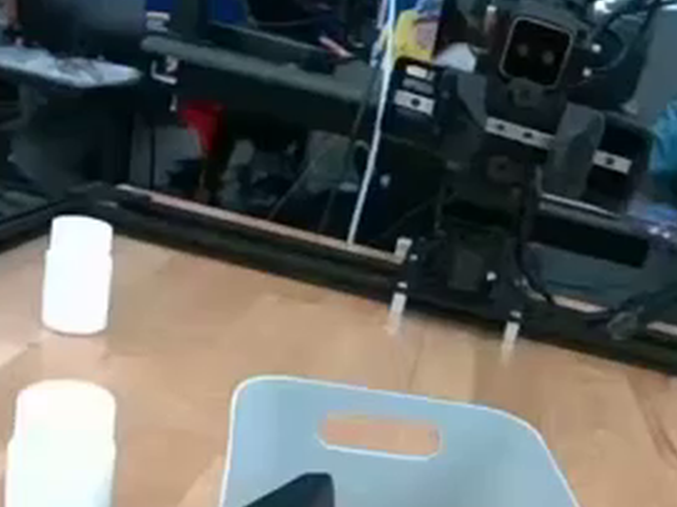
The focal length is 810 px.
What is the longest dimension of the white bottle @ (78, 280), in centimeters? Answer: 7.6 cm
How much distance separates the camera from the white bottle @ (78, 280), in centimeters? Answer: 53.0 cm
